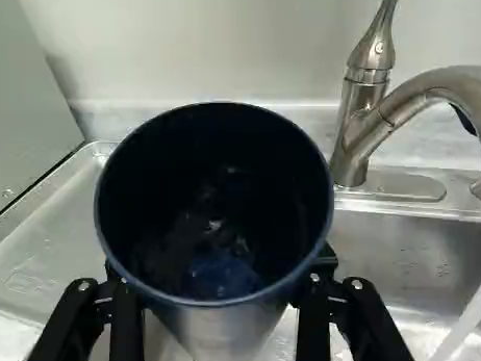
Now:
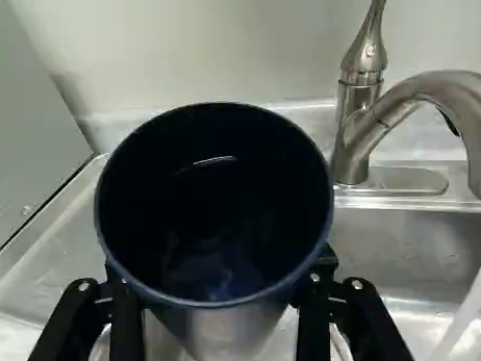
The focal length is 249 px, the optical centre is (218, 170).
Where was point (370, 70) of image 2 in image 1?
[377, 68]
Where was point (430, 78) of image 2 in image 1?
[444, 73]
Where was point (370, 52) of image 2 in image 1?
[378, 49]
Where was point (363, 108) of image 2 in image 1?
[368, 107]
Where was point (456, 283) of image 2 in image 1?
[448, 293]
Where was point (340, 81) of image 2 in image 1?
[346, 78]
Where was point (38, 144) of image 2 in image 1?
[26, 125]
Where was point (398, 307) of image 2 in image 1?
hidden
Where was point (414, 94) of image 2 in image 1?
[427, 89]
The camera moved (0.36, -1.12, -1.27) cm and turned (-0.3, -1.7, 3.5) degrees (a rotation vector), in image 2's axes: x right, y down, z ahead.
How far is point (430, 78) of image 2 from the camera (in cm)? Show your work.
Match in image 1: (444, 73)
Lens distortion: too large to triangulate
Estimated depth ≈ 17.3 cm
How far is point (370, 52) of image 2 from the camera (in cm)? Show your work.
Match in image 1: (378, 49)
Lens distortion: small
Without the rotation = (378, 49) rotated by (0.3, 1.7, -3.5) degrees = (381, 35)
Parallax in y = 35 - 52 = -17 px
Pixels from centre = 35 - 170 = -135 px
Depth = (focal length · move down - pixels from centre · move ahead) / parallax = (249 · (-1.12) - (-135) · (-1.27)) / (-17) = (-278.88 - 171.45) / (-17) = -450.33 / (-17) = 26.5 cm
